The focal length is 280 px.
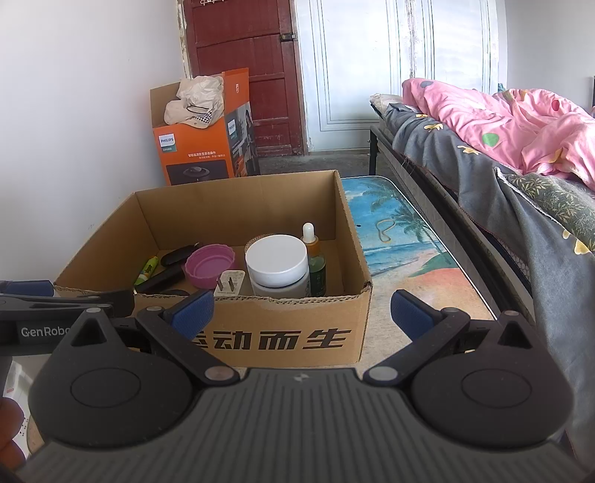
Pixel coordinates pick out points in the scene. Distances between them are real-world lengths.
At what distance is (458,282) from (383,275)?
10.3 cm

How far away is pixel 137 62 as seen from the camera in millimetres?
1123

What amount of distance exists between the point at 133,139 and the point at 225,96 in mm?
532

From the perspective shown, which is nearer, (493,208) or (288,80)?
(493,208)

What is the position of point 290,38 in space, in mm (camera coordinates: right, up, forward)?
(-69, 1319, 1611)

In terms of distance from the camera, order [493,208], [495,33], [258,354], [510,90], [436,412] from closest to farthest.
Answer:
[436,412]
[258,354]
[493,208]
[510,90]
[495,33]

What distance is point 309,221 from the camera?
1.318ft

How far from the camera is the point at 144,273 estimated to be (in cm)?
36.4

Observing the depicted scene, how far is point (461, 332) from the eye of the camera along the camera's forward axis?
0.071 meters

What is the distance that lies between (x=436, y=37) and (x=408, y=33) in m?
0.220

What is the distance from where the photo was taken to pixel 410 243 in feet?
1.305

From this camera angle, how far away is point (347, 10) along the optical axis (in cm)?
147.4

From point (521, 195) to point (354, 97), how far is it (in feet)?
5.717

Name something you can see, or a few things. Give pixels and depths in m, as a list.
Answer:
- pink quilt (502, 123): 0.585 m
- green tube (146, 271): 0.369 m
- dropper bottle (316, 260): 0.296 m
- beach-print table (402, 238): 0.409 m
- pink lid (210, 265): 0.380 m
- white-capped bottle (277, 269): 0.215 m

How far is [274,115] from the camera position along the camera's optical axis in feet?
6.382

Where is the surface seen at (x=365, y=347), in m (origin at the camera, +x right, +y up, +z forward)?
(0.066, -0.122, 0.260)

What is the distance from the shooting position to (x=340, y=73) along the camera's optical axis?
1.749 meters

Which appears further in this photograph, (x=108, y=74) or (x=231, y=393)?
(x=108, y=74)
